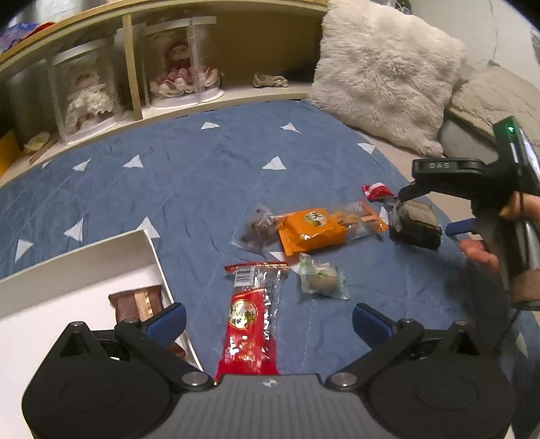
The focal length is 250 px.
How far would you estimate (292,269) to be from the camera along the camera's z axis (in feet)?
0.846

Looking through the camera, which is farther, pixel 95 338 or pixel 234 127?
pixel 234 127

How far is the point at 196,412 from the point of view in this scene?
0.155ft

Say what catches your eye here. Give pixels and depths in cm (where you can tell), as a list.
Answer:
- shelf [111,44]
- long red wrapper [250,324]: 19.3 cm
- blue blanket [189,189]: 31.8 cm

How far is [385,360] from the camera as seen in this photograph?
0.218ft

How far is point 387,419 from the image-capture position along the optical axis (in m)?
0.042

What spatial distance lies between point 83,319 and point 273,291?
0.191 metres

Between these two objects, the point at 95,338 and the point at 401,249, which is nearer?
the point at 95,338

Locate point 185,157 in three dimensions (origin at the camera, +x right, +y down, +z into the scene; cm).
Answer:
(-13.2, -14.0, 36.2)

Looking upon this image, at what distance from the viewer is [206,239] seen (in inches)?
10.75

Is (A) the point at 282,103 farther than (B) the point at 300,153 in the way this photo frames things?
Yes

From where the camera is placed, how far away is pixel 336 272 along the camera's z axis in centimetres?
23.7

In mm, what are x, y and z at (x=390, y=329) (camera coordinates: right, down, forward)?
(51, 35, 94)

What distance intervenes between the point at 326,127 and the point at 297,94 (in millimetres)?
185

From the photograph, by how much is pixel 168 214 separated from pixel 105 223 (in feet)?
0.283

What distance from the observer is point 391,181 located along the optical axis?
14.80 inches

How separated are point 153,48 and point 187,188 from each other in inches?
16.61

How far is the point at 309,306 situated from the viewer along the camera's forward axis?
0.764 ft
